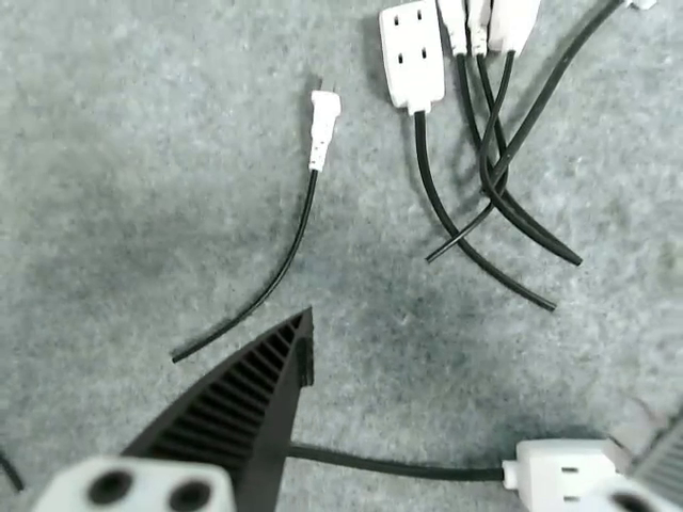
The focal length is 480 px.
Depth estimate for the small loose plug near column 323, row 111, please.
0.243 metres

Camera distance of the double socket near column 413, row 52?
0.241 metres

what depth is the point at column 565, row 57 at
0.247 metres

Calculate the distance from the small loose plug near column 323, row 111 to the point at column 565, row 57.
0.127 metres

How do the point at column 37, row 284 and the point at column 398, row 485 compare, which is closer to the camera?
the point at column 398, row 485

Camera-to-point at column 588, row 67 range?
0.251 metres

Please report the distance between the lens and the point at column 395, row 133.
0.256 metres

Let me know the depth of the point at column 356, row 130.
0.259 metres

